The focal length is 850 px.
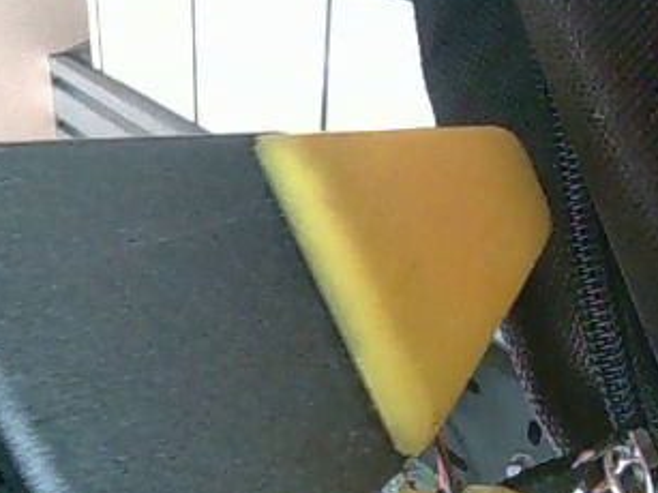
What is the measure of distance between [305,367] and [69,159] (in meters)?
0.03

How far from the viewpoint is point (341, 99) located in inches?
13.77

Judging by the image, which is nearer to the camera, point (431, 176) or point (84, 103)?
point (431, 176)

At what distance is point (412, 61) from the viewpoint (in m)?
0.31

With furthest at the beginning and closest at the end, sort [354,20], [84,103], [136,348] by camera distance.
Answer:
1. [84,103]
2. [354,20]
3. [136,348]

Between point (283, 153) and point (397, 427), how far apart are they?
0.03 m

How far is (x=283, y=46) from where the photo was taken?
36.9 centimetres

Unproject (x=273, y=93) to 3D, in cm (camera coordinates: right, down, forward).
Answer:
(-2.4, -6.9, 38.6)

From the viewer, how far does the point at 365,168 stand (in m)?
0.09

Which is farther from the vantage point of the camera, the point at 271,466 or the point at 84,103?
the point at 84,103

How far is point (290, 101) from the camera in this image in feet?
1.24

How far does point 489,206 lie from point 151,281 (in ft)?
0.13

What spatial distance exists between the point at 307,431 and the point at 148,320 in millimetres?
19

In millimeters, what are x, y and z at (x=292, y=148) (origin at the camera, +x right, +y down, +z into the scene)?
(-3, -10, 84)

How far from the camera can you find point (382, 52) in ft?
1.06

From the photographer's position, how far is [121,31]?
1.576ft

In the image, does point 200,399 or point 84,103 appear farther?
point 84,103

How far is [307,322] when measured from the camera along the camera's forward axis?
88 mm

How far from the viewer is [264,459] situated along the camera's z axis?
0.09 meters

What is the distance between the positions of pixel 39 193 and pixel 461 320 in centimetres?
4.3

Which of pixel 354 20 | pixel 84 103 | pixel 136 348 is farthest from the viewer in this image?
pixel 84 103

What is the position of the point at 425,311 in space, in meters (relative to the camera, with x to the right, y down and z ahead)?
(0.010, 0.007, 0.087)
